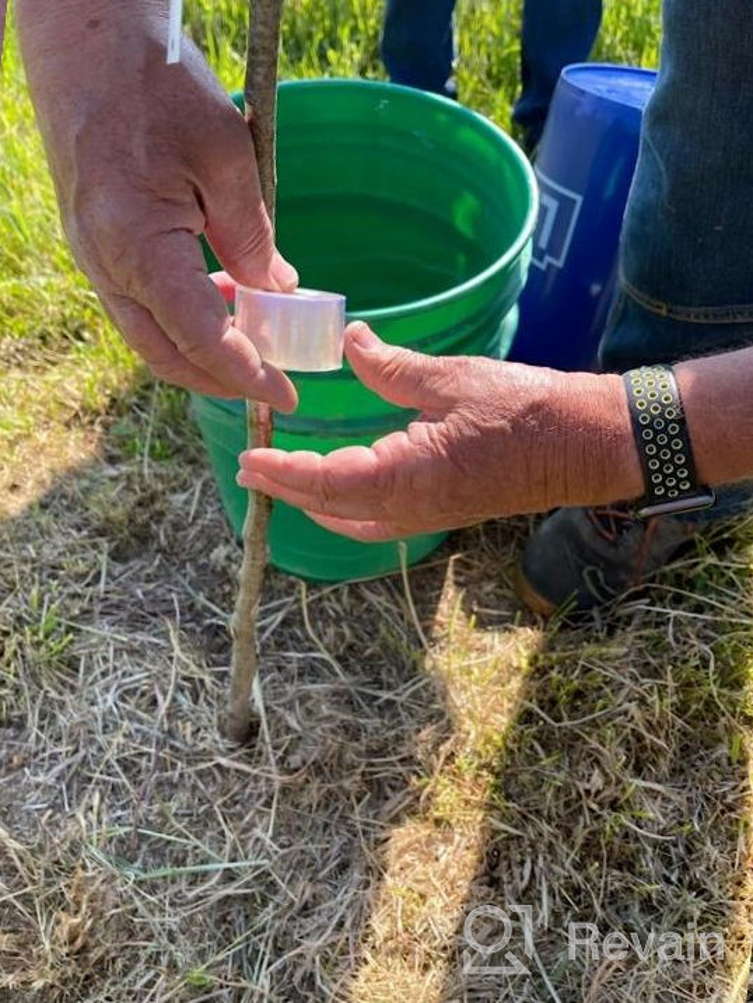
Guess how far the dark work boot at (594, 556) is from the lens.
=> The camera is 42.8 inches from the dark work boot at (594, 556).
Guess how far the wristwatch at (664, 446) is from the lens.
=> The camera is 30.7 inches from the wristwatch at (664, 446).
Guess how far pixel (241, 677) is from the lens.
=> The camera is 38.1 inches from pixel (241, 677).
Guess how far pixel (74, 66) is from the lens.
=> The camera is 28.0 inches from pixel (74, 66).
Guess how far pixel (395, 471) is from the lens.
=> The camera is 30.8 inches from pixel (395, 471).
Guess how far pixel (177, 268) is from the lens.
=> The camera is 27.9 inches from pixel (177, 268).
